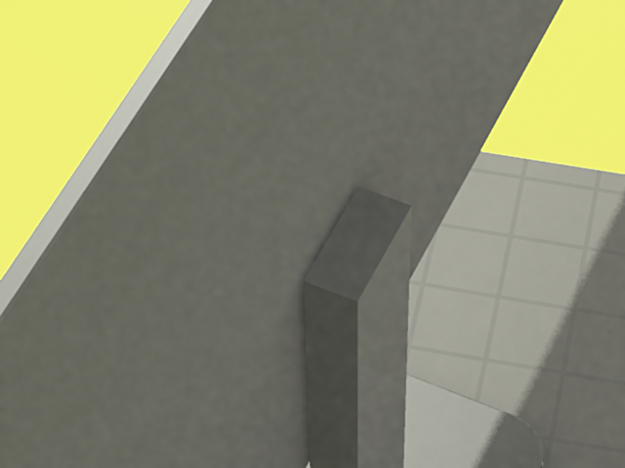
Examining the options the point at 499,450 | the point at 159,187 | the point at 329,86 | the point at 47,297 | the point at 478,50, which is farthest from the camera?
the point at 499,450

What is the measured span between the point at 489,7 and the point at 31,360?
45.4 centimetres

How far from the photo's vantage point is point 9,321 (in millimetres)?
688

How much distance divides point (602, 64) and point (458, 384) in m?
1.04

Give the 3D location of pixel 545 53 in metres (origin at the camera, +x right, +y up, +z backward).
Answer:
(0.228, 0.177, -2.261)

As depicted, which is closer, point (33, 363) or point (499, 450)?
point (33, 363)

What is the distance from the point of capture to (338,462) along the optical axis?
107.5cm

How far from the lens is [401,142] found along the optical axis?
1.04 metres

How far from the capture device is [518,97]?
2229 mm

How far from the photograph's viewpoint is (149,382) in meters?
0.83

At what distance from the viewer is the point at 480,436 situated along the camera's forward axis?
1234 mm

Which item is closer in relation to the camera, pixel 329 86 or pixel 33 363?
pixel 33 363

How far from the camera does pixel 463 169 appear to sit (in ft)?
3.87

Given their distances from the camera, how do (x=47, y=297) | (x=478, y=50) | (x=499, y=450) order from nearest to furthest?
1. (x=47, y=297)
2. (x=478, y=50)
3. (x=499, y=450)

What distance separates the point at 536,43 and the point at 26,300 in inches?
23.26

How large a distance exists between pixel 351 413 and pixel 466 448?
20.9cm

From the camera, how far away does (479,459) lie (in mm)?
1226

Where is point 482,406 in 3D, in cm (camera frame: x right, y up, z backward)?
(9.2, -9.3, -124.6)

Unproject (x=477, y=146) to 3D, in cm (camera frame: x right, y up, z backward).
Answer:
(8.5, 4.5, -118.9)

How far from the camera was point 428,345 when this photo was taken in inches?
50.44

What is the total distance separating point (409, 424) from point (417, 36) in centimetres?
30.1

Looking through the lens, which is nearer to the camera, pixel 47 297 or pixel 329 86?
pixel 47 297

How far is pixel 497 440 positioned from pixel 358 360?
0.25m
